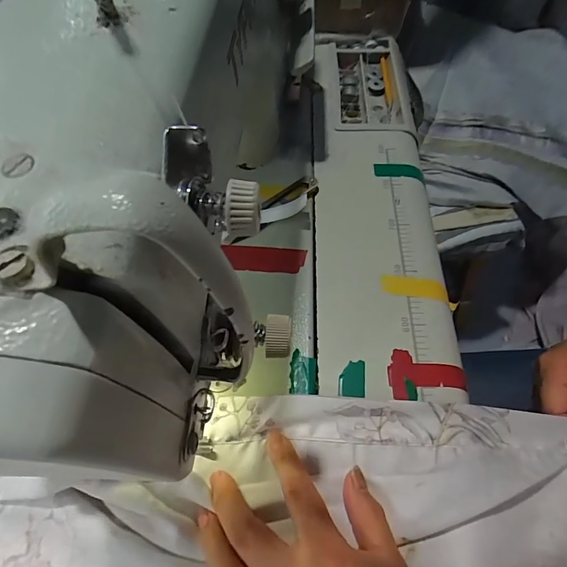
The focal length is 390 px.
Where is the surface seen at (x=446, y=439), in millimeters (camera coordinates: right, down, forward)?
(111, 107, 264)

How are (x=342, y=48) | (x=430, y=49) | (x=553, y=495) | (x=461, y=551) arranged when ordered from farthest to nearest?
1. (x=430, y=49)
2. (x=342, y=48)
3. (x=553, y=495)
4. (x=461, y=551)

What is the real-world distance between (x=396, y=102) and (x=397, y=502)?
42.0cm

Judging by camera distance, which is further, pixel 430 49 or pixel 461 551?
pixel 430 49

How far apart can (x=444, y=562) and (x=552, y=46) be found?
117.0cm

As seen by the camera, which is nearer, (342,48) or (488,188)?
(342,48)

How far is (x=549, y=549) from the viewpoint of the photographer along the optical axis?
248 millimetres

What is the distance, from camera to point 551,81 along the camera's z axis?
2.942 ft

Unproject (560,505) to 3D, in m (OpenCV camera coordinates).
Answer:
(0.190, 0.152, 0.265)

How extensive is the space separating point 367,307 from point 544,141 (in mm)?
654

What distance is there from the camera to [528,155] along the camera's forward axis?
825 millimetres

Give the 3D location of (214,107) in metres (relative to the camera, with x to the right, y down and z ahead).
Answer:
(-0.056, -0.145, 0.318)

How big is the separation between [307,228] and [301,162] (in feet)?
0.29

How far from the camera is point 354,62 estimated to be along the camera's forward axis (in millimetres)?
507

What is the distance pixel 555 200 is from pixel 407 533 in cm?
83.0

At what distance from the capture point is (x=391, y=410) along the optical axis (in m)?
0.27

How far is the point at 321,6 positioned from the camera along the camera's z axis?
0.48 m

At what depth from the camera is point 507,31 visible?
3.320ft

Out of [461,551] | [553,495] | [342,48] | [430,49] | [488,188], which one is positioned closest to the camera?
[461,551]

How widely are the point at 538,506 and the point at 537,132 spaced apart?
0.85 meters

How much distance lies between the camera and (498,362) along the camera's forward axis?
0.47 metres

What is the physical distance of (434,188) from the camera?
2.630ft

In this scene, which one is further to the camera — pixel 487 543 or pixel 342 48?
pixel 342 48
